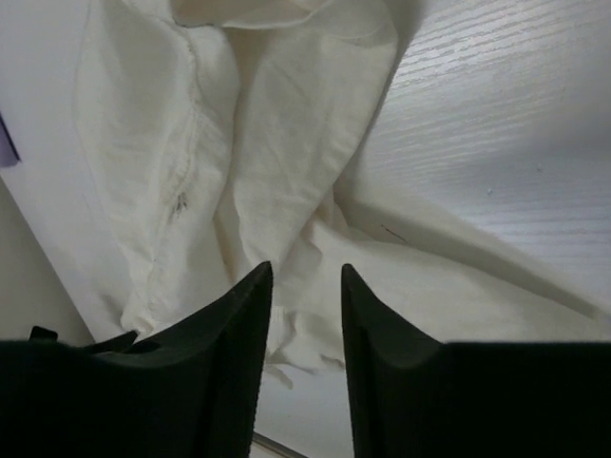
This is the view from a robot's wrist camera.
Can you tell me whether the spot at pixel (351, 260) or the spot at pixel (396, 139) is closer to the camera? the spot at pixel (396, 139)
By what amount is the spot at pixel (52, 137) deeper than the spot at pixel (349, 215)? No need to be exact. 24 centimeters
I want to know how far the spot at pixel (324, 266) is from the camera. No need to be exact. 26 centimeters
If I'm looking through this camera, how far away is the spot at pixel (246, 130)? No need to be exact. 24 centimeters
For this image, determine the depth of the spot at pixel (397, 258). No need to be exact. 22 centimeters
